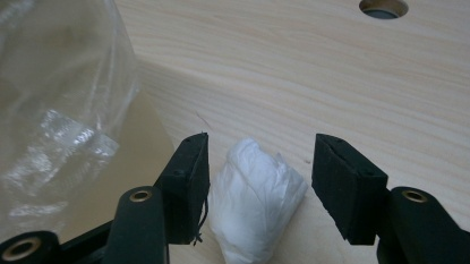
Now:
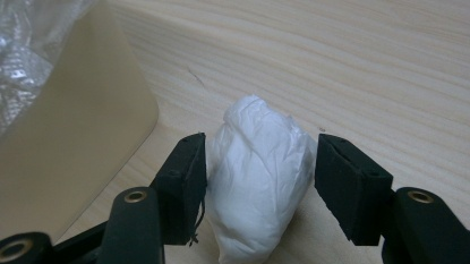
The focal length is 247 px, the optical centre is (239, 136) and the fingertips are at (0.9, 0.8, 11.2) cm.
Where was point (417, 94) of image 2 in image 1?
[386, 128]
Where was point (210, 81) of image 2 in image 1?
[215, 123]
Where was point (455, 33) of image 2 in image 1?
[418, 74]
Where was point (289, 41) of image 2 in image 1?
[279, 86]
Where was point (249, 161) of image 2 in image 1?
[245, 193]
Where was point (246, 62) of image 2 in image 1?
[244, 106]
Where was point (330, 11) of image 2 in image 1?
[313, 58]
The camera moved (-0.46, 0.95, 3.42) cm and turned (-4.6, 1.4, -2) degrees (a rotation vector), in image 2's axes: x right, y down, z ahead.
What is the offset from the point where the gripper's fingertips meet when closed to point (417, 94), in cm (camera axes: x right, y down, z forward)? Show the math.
In image 1: (386, 128)
Lens distortion: small
Corrected for the turn = (386, 128) rotated by (4.6, -1.4, 2) degrees = (379, 113)
Disparity in x = 379 − 417 = -38 px
Pixels from centre = 379 − 239 = 140 px
Depth = (focal length × move right − pixels from centre × move ahead) ÷ disparity = (247 × (-0.46) − 140 × 3.42) ÷ (-38) = (-113.62 − 478.8) ÷ (-38) = -592.42 ÷ (-38) = 15.6 cm
Right of the camera ≈ 11.4 cm
Down from the camera ≈ -2.7 cm
From the fingertips = (right, down, depth) − fingertips = (11.4, -2.7, 15.6) − (0.9, 0.8, 11.2) = (10.5, -3.5, 4.4) cm
If I closed now, would that point be between the fingertips? no
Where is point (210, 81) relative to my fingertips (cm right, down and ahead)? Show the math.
In image 1: (215, 123)
Lens distortion: small
Corrected for the turn = (215, 123) rotated by (4.6, -1.4, 2) degrees = (210, 102)
Disparity in y = 102 − 81 = 21 px
Pixels from centre = 102 − 136 = -34 px
Depth = (focal length × move down − pixels from centre × move ahead) ÷ disparity = (247 × 0.95 − (-34) × 3.42) ÷ 21 = (234.65 − (-116.28)) ÷ 21 = 350.93 ÷ 21 = 16.7 cm
Right of the camera = (x − centre x) × depth ÷ focal length = (210 − 239) × 16.7 ÷ 247 = -2.0 cm
Down from the camera = (y − centre y) × depth ÷ focal length = (81 − 136) × 16.7 ÷ 247 = -3.7 cm
From the fingertips = (right, down, depth) − fingertips = (-2.0, -3.7, 16.7) − (0.9, 0.8, 11.2) = (-2.9, -4.5, 5.5) cm
If I closed now, would that point be between the fingertips? no
